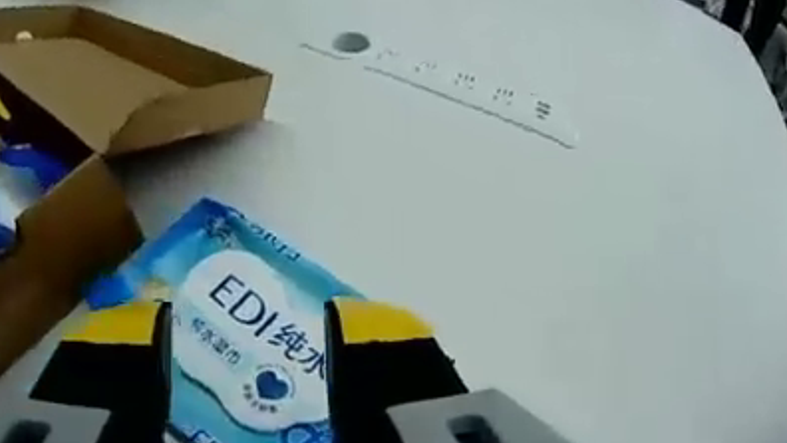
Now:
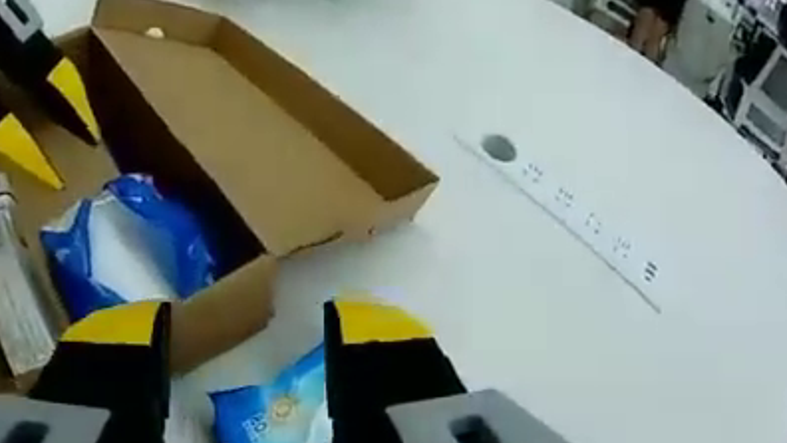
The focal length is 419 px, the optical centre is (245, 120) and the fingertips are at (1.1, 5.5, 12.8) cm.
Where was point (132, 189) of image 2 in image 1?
[13, 155]
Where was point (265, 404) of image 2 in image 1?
[133, 289]
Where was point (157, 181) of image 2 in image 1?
[34, 145]
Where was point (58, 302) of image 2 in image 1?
out of view
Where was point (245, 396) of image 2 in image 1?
[110, 283]
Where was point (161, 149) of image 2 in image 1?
[37, 122]
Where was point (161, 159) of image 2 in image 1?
[37, 130]
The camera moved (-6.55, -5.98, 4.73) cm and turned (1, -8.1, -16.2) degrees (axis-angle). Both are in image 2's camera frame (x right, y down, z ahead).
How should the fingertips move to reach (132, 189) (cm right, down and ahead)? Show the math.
In image 1: (13, 155)
Lens distortion: too large to triangulate
Depth ≈ 26.7 cm
Right of the camera ≈ -7.5 cm
Down from the camera ≈ 4.6 cm
From the fingertips = (right, down, depth) - fingertips = (-7.5, 4.6, 26.7) - (1.1, 5.5, 12.8) = (-8.6, -0.9, 13.9) cm
If I closed now, would that point be between the fingertips? no
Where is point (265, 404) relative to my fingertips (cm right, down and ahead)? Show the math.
In image 1: (133, 289)
Lens distortion: too large to triangulate
Depth ≈ 17.1 cm
Right of the camera ≈ 1.0 cm
Down from the camera ≈ 13.9 cm
From the fingertips = (right, down, depth) - fingertips = (1.0, 13.9, 17.1) - (1.1, 5.5, 12.8) = (-0.1, 8.4, 4.3) cm
If I closed now, would that point be between the fingertips? no
